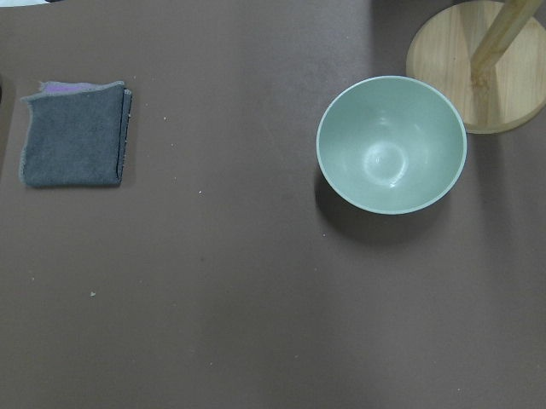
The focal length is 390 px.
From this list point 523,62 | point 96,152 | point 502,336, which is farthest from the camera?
point 96,152

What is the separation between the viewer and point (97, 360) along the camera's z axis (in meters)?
0.417

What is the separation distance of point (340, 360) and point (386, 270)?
0.325 feet

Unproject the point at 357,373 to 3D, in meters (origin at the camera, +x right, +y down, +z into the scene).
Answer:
(0.081, 0.164, 0.379)

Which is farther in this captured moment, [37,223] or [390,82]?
[37,223]

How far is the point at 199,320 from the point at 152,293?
2.37 inches

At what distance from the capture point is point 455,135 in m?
0.363

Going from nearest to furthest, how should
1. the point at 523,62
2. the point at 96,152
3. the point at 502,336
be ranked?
1. the point at 502,336
2. the point at 523,62
3. the point at 96,152

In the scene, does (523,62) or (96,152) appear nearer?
(523,62)

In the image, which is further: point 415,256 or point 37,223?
point 37,223

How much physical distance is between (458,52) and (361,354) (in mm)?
329

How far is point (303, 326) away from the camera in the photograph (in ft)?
1.295

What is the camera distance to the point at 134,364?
16.18 inches

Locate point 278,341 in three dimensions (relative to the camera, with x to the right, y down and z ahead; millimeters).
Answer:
(4, 138, 395)

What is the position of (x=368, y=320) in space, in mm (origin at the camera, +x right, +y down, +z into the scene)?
(93, 116, 387)

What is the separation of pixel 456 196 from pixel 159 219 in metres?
0.317

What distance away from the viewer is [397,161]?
0.406m

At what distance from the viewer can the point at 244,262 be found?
416mm

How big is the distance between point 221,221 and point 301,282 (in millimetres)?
108

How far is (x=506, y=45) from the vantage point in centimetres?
36.3

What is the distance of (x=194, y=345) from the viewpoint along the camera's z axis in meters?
0.406

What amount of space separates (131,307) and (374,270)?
0.258 metres

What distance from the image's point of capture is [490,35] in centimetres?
36.1
